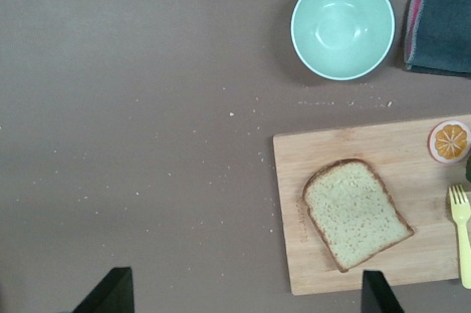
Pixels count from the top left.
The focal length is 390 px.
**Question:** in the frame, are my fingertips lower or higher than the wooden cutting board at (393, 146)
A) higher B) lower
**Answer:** B

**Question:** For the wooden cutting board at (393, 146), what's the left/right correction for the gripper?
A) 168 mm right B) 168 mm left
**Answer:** A

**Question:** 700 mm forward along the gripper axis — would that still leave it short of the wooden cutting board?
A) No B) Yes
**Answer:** A

